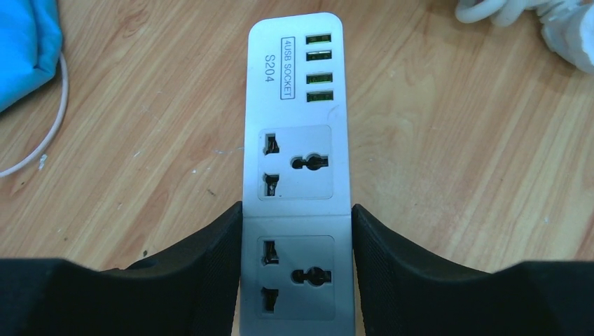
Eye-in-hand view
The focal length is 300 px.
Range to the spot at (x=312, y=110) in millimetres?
140
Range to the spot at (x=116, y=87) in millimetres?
197
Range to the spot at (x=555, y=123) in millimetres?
154
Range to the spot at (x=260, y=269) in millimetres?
127
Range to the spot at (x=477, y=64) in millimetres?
167
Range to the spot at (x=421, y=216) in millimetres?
154
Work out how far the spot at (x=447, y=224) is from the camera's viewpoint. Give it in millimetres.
151
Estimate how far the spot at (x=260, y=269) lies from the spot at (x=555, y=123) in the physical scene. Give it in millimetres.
164
